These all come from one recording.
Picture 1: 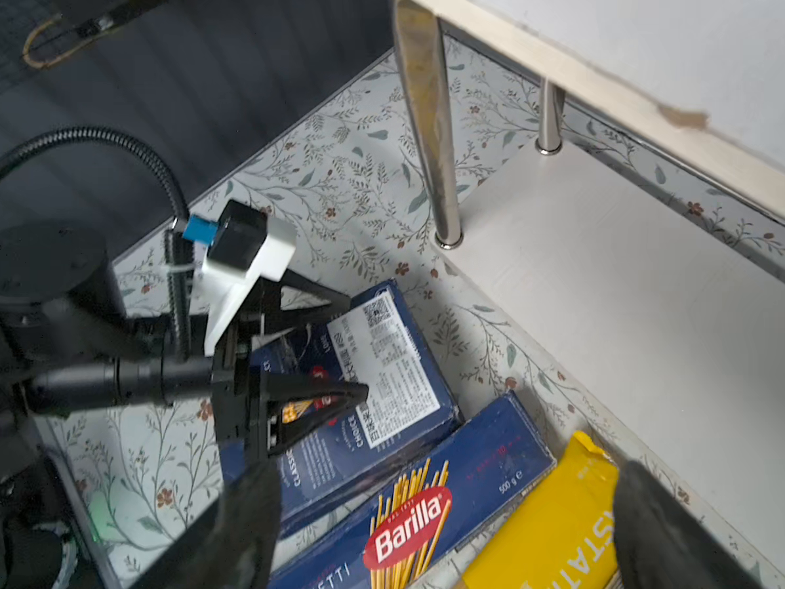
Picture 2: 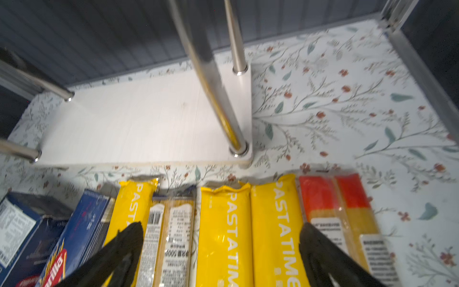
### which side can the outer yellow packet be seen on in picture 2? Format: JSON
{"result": "left"}

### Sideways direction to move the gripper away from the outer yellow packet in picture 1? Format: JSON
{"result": "left"}

